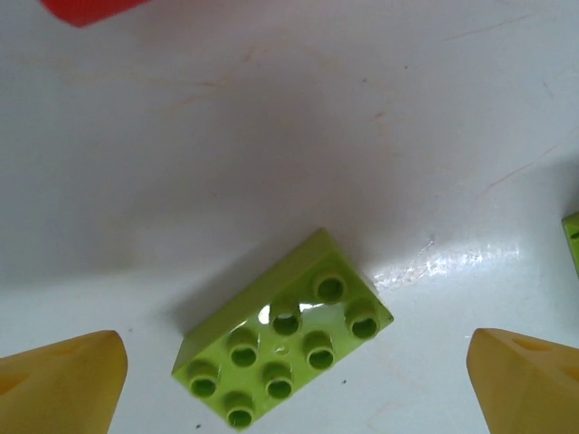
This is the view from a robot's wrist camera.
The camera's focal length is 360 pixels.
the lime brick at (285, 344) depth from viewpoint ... 10.5 centimetres
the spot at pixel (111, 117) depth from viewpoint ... 10.3 centimetres
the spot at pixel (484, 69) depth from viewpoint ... 10.6 centimetres
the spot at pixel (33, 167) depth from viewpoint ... 10.6 centimetres
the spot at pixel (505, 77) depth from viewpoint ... 10.7 centimetres
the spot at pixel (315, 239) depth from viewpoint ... 11.2 centimetres
